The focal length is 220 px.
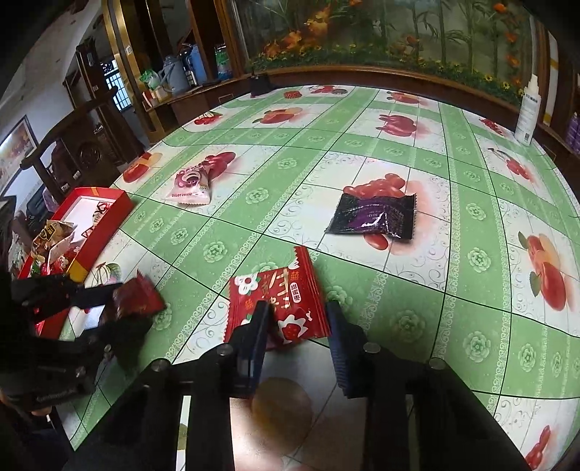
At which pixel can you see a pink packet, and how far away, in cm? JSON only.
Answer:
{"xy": [190, 183], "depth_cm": 21.3}

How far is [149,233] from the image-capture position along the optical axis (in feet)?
0.67

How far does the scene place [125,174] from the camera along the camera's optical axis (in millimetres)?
314

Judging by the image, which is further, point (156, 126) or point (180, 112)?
point (156, 126)

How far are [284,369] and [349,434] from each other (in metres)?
0.05

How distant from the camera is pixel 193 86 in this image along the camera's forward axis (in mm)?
1248

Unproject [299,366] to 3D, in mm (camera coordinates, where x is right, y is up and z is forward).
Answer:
(2, -65, 111)

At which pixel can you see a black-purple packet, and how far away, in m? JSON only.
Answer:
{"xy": [373, 217], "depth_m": 0.147}

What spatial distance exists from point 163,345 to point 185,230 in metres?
0.11

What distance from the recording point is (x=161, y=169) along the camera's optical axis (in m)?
0.31

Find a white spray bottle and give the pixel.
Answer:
(527, 112)

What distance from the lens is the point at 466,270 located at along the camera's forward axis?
12.6 centimetres

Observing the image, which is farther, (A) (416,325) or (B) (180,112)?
(B) (180,112)

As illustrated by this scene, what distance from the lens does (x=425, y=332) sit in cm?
10.9

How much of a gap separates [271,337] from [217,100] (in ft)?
5.13

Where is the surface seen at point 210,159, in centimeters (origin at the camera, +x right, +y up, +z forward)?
(-12.1, 12.7, 28.0)

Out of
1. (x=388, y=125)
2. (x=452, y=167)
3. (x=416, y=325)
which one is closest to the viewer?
(x=416, y=325)

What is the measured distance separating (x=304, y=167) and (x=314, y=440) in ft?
0.76

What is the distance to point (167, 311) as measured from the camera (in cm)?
14.4

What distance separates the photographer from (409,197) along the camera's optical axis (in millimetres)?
156
